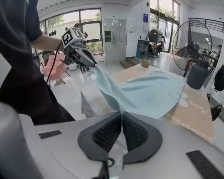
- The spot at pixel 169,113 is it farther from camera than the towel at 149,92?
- No
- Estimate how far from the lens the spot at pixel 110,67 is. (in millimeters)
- It's 2583mm away.
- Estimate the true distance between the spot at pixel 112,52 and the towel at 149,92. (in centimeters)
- Around 273.4cm.
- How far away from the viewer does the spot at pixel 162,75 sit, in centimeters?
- 45.7cm, roughly.
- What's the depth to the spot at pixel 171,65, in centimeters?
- About 194.2cm from the camera.
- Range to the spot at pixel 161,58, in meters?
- That's 2.601m.
